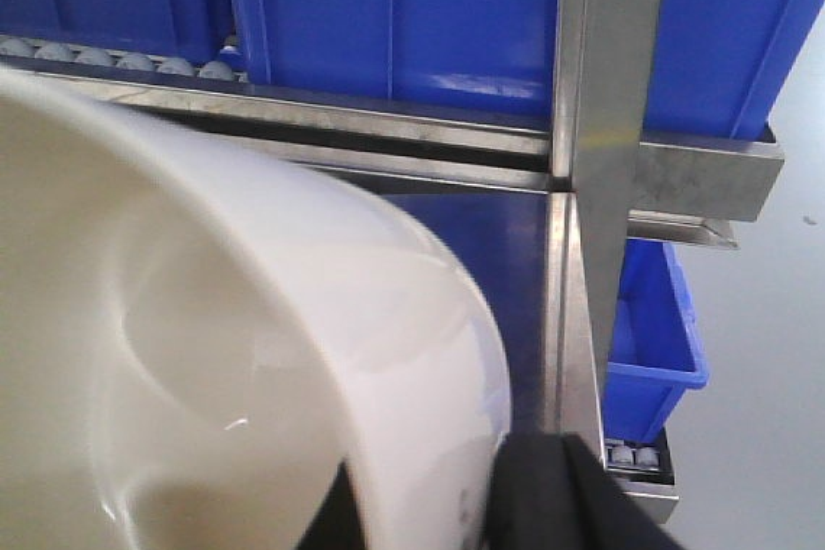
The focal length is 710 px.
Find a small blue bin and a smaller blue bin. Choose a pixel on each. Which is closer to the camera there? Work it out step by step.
Small blue bin: at (146, 10), depth: about 62.0 cm
Smaller blue bin: at (641, 388), depth: about 91.4 cm
Depths: 62.0 < 91.4
Closer: small blue bin
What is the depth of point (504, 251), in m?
0.491
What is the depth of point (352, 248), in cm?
9.6
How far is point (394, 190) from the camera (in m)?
0.577
